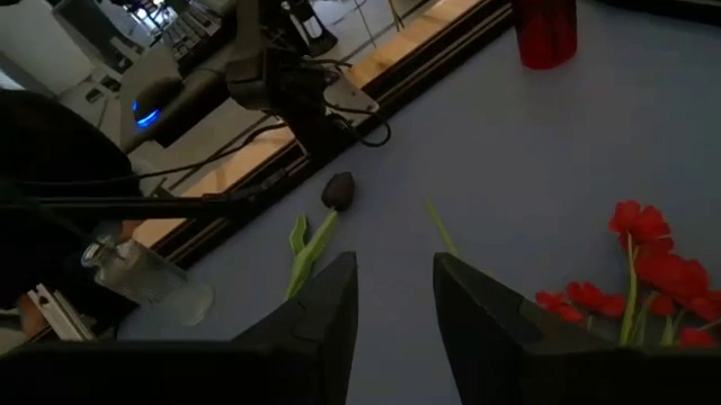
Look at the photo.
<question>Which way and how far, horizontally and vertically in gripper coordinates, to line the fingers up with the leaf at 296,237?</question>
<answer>left by 86mm / down by 123mm</answer>
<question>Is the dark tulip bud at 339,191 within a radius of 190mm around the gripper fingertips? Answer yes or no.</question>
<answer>no</answer>
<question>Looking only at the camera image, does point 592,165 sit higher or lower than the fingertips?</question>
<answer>higher</answer>
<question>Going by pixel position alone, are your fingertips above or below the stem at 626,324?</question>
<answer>above</answer>
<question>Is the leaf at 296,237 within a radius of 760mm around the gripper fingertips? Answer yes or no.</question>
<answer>yes</answer>
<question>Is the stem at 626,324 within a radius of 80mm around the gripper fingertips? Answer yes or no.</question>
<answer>no</answer>
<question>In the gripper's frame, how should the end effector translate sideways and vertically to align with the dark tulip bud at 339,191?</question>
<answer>left by 38mm / down by 74mm</answer>
